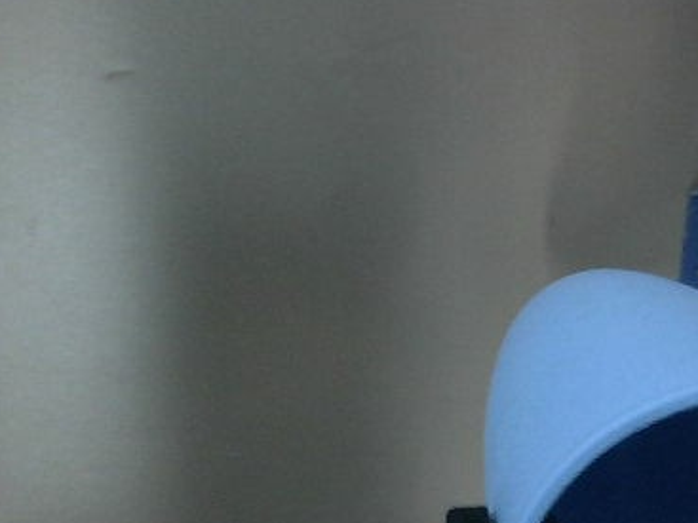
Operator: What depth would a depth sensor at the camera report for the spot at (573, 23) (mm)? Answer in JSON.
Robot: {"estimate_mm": 264}
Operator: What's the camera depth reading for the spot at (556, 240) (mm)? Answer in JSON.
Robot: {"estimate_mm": 279}
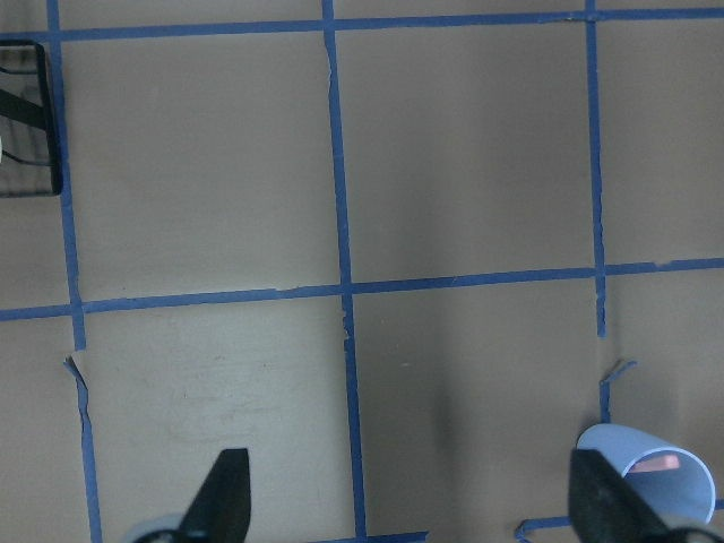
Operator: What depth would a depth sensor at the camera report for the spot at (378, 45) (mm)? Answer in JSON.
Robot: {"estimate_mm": 476}
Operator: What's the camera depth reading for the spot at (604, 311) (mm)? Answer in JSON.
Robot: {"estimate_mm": 500}
